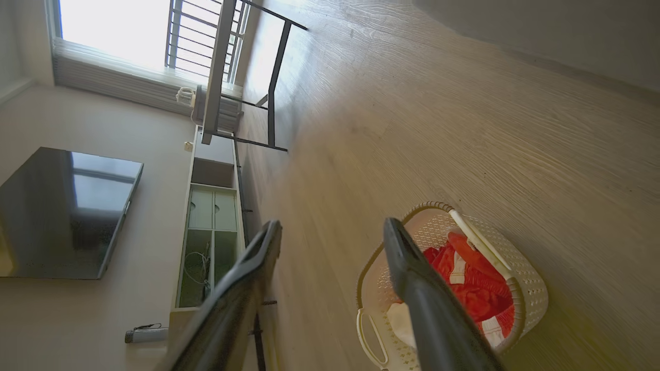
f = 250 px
camera range to point (542, 306):
34cm
camera range to point (102, 105):
274cm
camera range to point (87, 299):
132cm
